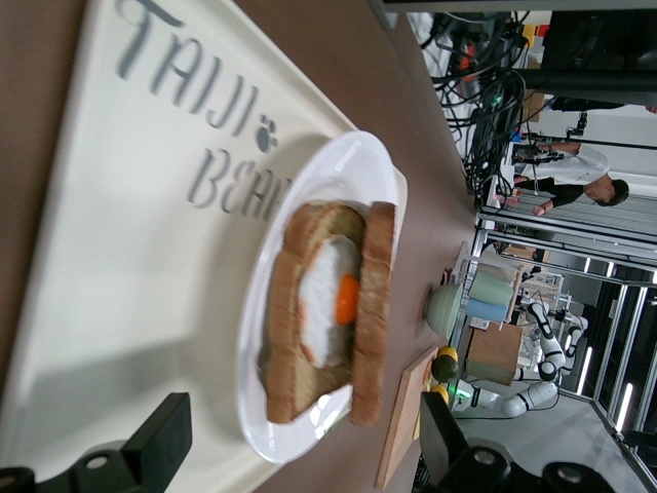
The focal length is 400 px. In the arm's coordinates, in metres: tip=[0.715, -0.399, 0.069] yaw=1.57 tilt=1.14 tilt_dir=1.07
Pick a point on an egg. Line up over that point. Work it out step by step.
Egg: at (334, 298)
Going straight down, the gripper lands at: (179, 347)
Error right in the picture ≈ 0.090 m
Error up in the picture ≈ -0.020 m (measured in the arm's xy plane; from this camera angle, the point appears above the landing spot)
Picture right, in the arm's axes = (cos(yaw), sin(yaw)) = (cos(1.57), sin(1.57)) = (0.001, 1.000)
Picture up, in the arm's axes = (-sin(yaw), cos(yaw)) = (-1.000, 0.001)
Move = error right · picture right + error up · picture up = 0.090 · (0.001, 1.000) + (-0.020) · (-1.000, 0.001) = (0.020, 0.090) m
New position = tip + move = (0.715, -0.399) + (0.020, 0.090) = (0.735, -0.309) m
Length of the move = √(0.020² + 0.090²) = 0.092 m
Lined up to begin with (within 0.02 m)? 0.092 ≥ 0.02, so no
